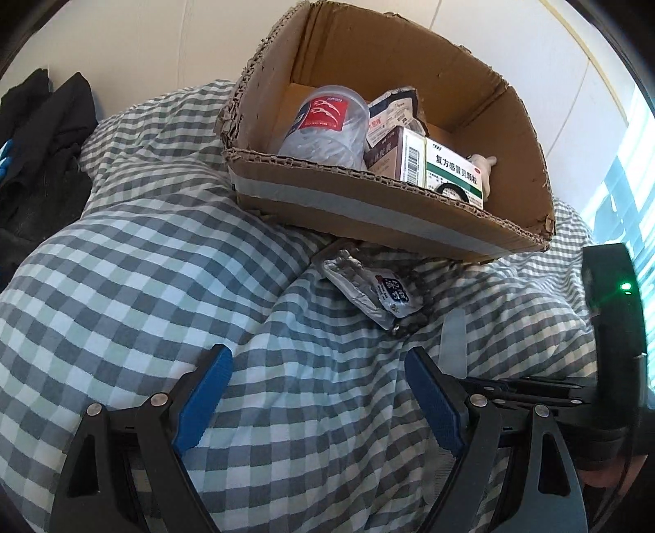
For the spot at column 498, row 354 versus the spot at column 429, row 463, closer to the camera is the spot at column 429, row 463.
Comparing how far the spot at column 362, row 381 and the spot at column 303, row 344 are from the camera, the farther is the spot at column 362, row 381.
The spot at column 125, row 156 appears at a camera distance of 8 inches.
The spot at column 479, row 324 appears at a camera distance of 7 inches.
